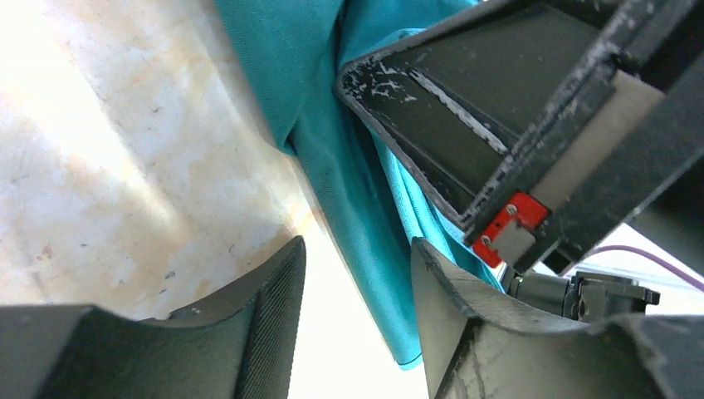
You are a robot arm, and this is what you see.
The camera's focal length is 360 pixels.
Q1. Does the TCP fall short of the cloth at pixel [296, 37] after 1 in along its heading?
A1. yes

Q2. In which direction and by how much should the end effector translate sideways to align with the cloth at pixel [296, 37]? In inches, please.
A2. 0.9 to the left

